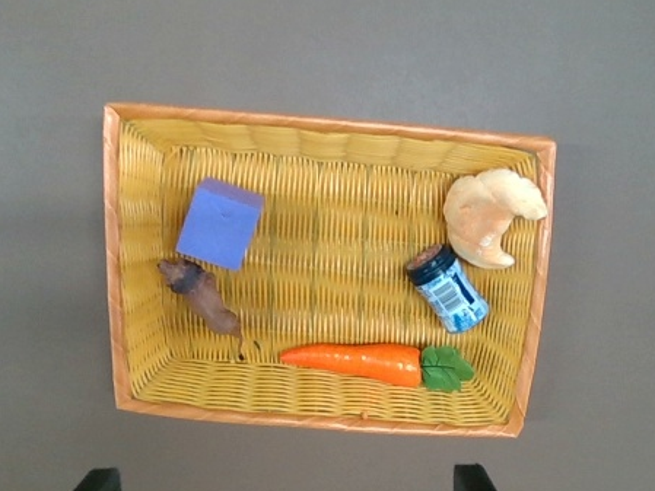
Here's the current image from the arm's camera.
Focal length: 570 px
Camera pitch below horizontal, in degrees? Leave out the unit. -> 81
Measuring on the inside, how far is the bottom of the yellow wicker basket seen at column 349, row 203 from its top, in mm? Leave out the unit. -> 70
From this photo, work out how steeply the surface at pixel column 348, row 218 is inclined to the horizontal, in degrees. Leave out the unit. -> 2
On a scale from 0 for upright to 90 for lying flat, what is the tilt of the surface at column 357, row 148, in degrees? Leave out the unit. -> 23
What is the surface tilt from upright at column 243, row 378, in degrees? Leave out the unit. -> 29
